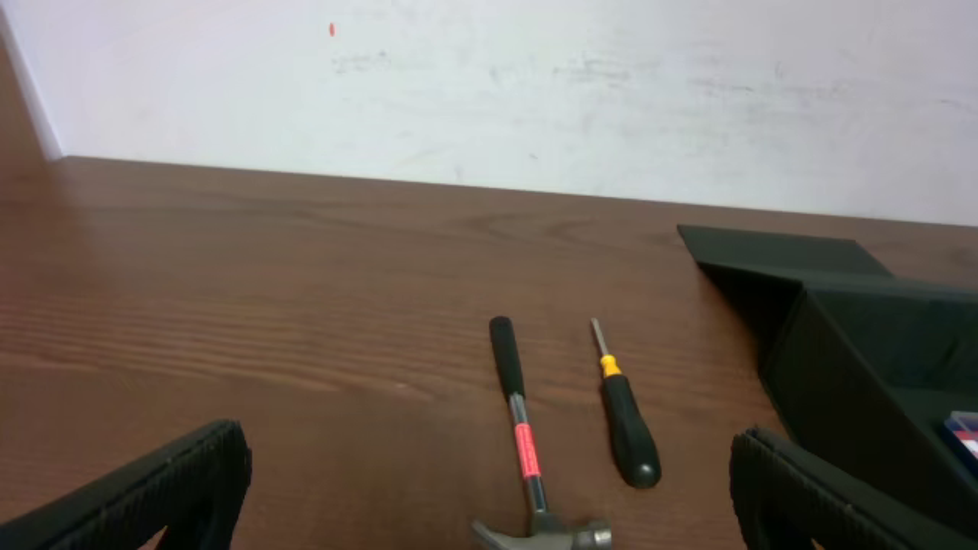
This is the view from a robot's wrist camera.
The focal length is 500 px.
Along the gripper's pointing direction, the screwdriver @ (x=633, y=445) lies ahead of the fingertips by 14 centimetres.
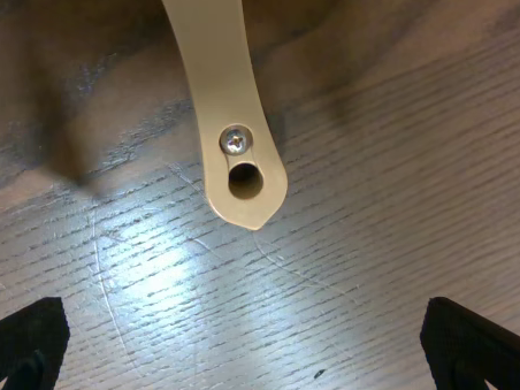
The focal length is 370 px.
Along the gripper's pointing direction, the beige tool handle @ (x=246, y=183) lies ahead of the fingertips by 3 centimetres.
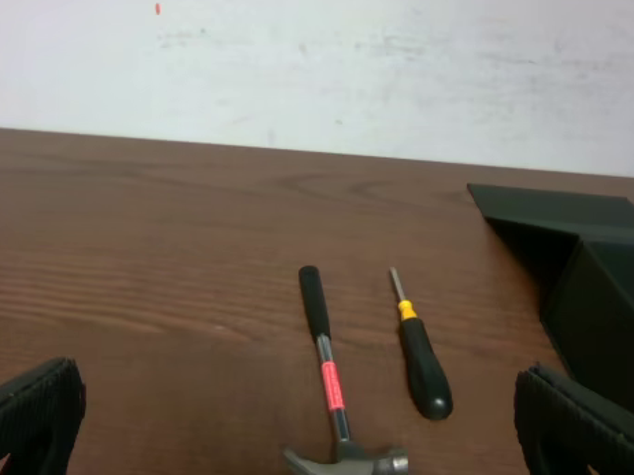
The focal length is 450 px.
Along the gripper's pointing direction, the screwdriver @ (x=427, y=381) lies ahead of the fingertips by 14 centimetres.
